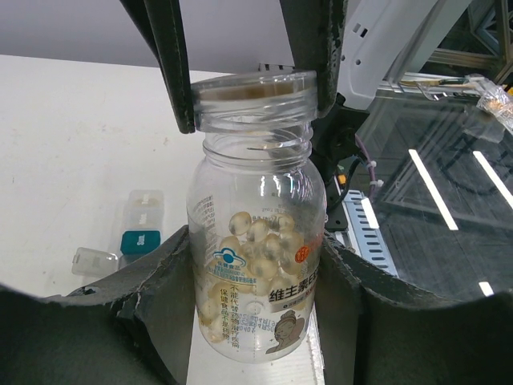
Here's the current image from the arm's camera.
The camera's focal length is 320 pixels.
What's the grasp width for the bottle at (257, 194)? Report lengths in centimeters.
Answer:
Close to 4.7 centimeters.
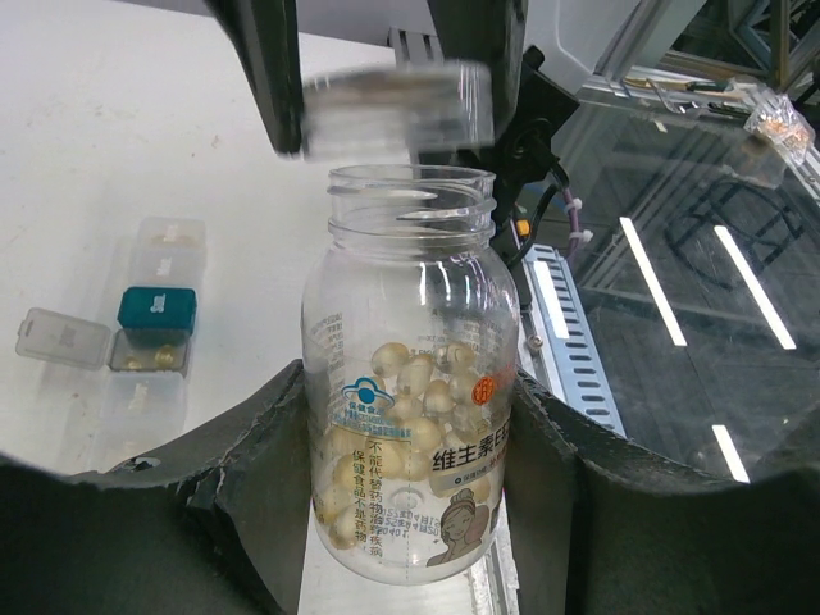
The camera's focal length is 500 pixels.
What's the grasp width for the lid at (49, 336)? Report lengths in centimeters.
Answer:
Close to 2.4 centimeters.
